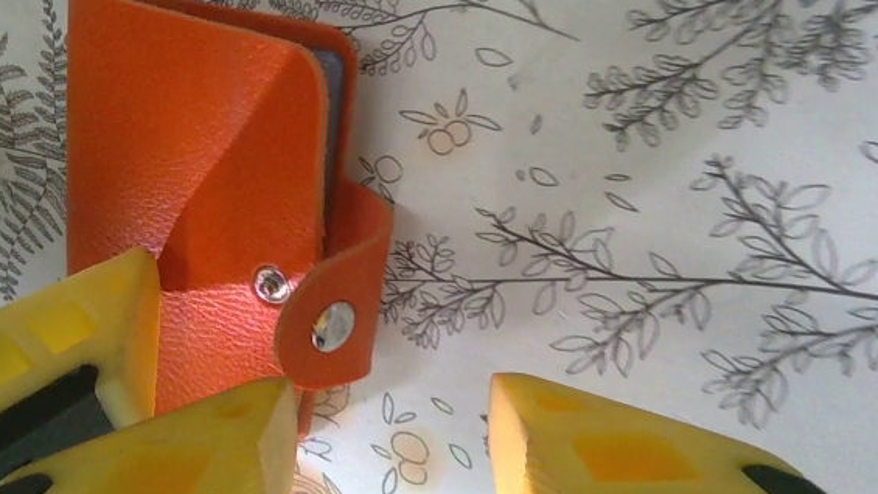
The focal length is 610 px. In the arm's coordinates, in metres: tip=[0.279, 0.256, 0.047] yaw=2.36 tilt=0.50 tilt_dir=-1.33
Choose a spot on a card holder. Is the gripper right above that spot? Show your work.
Card holder: at (210, 112)
Going straight down, the gripper lands at: (461, 318)
Error right in the image ≈ -0.044 m
Error up in the image ≈ 0.043 m
Image right, in the arm's axes = (cos(yaw), sin(yaw)) = (cos(2.36), sin(2.36)) = (-0.710, 0.704)
Image up, in the arm's axes = (-sin(yaw), cos(yaw)) = (-0.704, -0.710)
Move = error right * image right + error up * image up = -0.044 * (-0.710, 0.704) + 0.043 * (-0.704, -0.710) = (0.001, -0.062) m
Goal = tip + move = (0.279, 0.256) + (0.001, -0.062) = (0.280, 0.194) m
Length of the move = sqrt(0.001^2 + (-0.062)^2) = 0.062 m
Lined up (within 0.02 m)? 0.062 >= 0.02, so no
